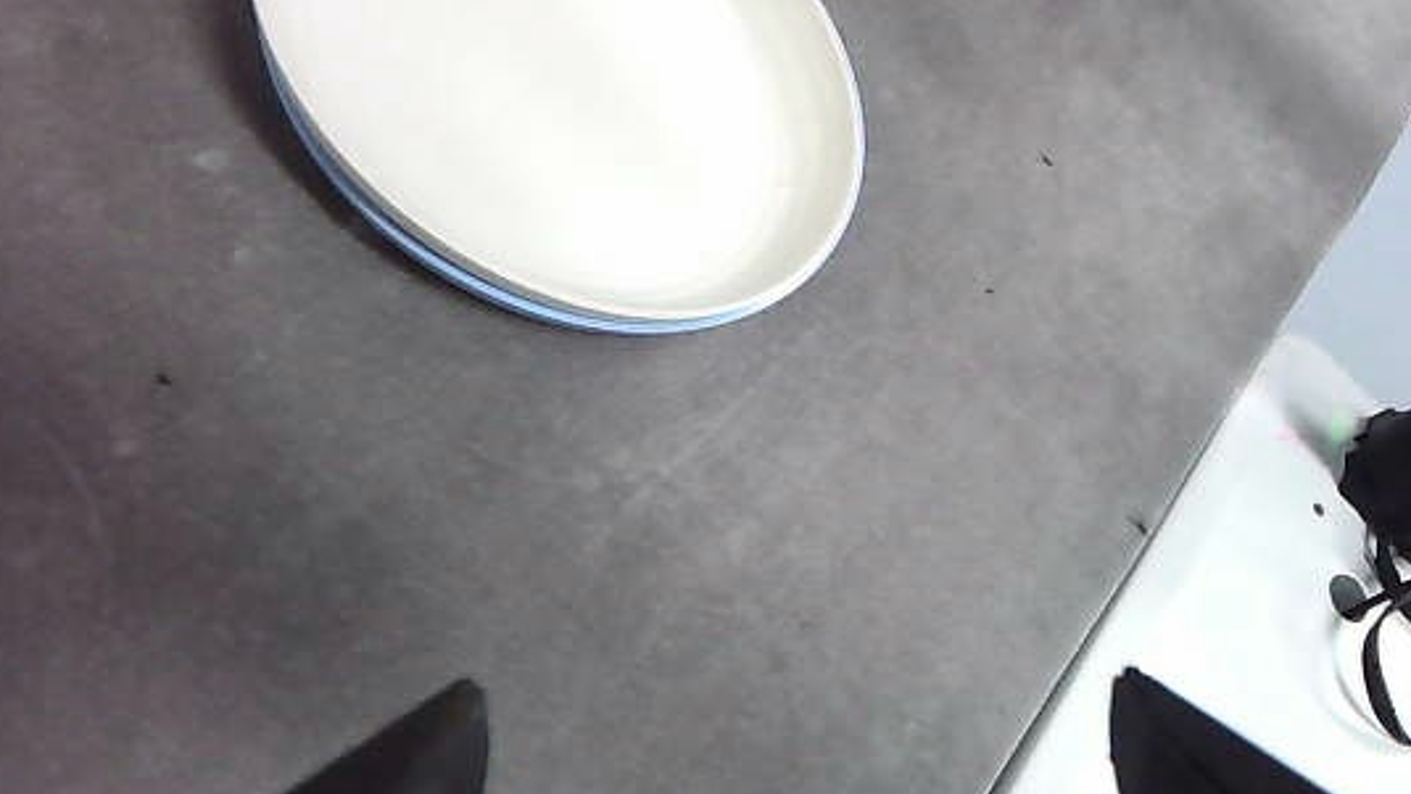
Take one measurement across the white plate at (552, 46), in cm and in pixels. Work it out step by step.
Physical size ≈ 20.0 cm
Edge pixels: (267, 60), (850, 60)
Apparent size = 850 − 267 = 583 px
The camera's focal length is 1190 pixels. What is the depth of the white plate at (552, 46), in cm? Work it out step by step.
Depth = focal length × physical size / apparent size = 1190 × 20.0 / 583 = 40.8 cm
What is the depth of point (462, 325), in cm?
35.9
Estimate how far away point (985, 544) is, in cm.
41.8
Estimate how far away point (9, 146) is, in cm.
31.9
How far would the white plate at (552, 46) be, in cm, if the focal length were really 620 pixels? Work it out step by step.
Depth = focal length × physical size / apparent size = 620 × 20.0 / 583 = 21.3 cm
